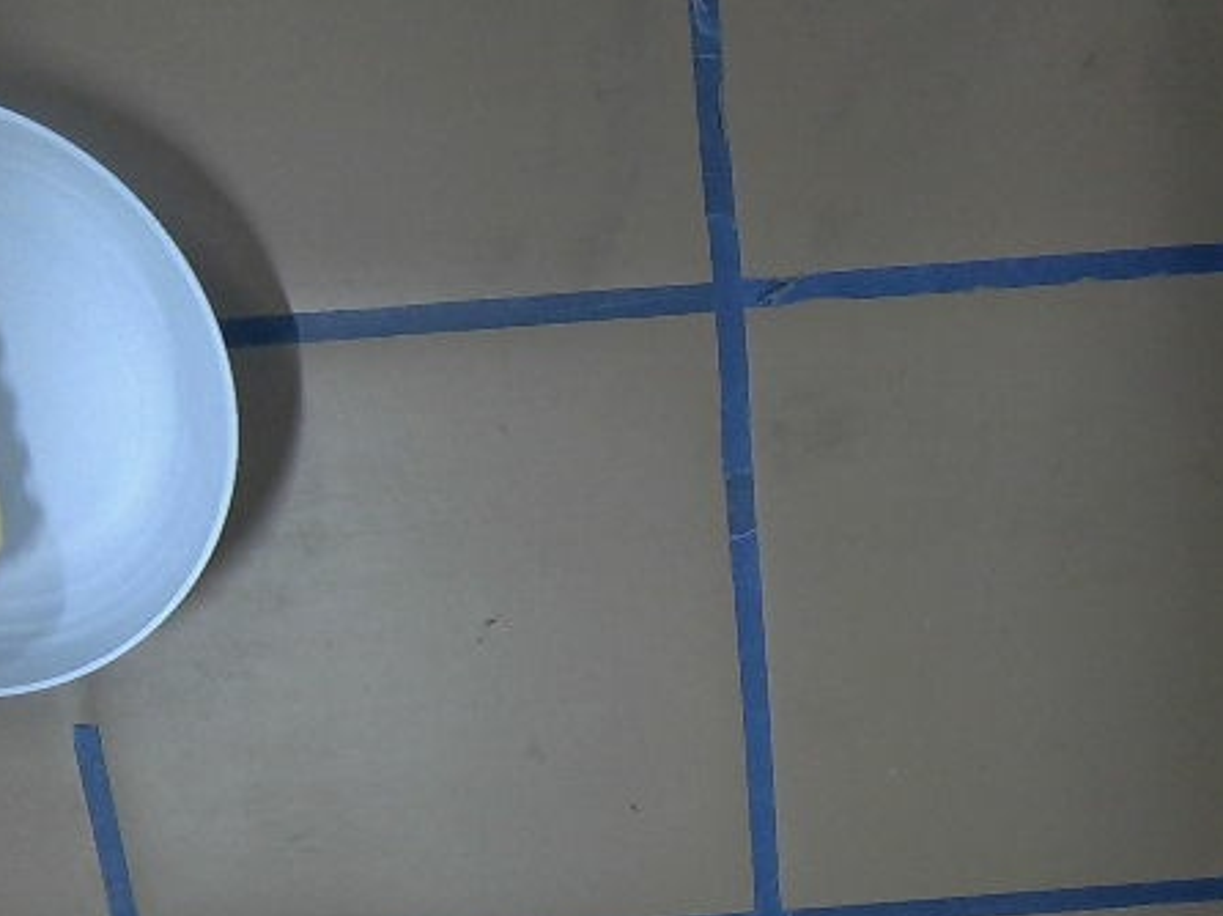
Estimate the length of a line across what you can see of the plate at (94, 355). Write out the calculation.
Real size ≈ 18.5 cm
Opposite edges: (46, 130), (46, 687)
Apparent size = 687 − 130 = 557 px
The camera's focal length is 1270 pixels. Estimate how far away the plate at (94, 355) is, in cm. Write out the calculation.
Depth = focal length × real size ÷ apparent size = 1270 × 18.5 ÷ 557 = 42.2 cm
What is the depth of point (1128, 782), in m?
0.48
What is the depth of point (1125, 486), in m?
0.45
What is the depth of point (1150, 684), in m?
0.47
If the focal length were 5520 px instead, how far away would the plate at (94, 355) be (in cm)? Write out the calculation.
Depth = focal length × real size ÷ apparent size = 5520 × 18.5 ÷ 557 = 183.3 cm
